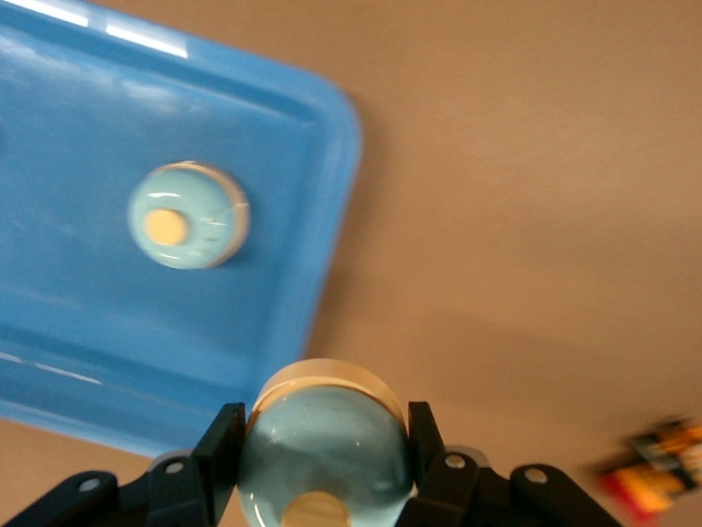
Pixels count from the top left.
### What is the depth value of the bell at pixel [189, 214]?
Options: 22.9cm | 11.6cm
22.9cm

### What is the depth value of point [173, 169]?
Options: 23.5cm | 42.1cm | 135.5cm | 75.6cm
23.5cm

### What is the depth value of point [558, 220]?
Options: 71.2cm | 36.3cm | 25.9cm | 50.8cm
25.9cm

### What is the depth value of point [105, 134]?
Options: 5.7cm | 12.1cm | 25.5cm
25.5cm

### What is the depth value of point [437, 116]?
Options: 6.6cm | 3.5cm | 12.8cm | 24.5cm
24.5cm

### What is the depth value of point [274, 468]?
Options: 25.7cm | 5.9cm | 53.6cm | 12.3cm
12.3cm

